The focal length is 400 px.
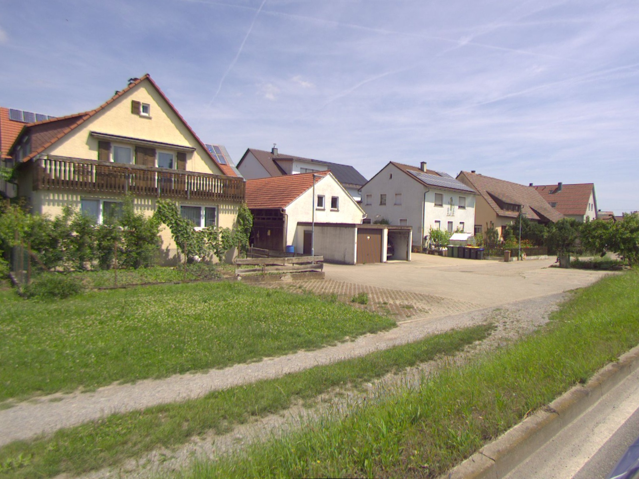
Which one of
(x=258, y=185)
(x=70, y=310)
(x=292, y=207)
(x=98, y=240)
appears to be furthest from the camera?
(x=258, y=185)

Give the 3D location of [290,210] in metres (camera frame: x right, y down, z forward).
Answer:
(-2.09, -2.05, 28.82)

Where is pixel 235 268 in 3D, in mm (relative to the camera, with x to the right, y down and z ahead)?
(-3431, 1166, 16567)

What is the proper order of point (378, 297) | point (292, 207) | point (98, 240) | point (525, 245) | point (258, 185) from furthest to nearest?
point (525, 245), point (258, 185), point (292, 207), point (98, 240), point (378, 297)

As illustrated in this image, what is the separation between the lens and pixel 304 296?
10.3 meters

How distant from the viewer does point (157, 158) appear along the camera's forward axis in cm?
2119

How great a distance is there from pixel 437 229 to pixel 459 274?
20626 mm

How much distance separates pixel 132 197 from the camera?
60.7ft

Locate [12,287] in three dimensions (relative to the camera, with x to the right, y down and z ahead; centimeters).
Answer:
(-916, 140, 1229)

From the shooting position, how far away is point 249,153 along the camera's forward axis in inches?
1813

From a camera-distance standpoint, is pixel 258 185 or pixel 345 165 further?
pixel 345 165

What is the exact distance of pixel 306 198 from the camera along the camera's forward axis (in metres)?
29.7

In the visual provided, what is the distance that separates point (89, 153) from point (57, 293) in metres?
11.3

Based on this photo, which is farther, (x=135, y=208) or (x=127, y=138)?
(x=127, y=138)

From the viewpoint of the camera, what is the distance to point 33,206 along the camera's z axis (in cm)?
1836

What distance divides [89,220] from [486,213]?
4704cm

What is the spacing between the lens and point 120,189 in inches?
705

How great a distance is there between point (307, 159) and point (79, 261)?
1482 inches

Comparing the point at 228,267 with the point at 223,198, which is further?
the point at 223,198

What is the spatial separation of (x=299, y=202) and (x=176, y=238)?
12067 mm

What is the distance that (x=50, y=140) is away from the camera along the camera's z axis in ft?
58.5

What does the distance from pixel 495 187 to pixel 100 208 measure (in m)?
52.2

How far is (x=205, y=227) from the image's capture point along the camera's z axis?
2094cm
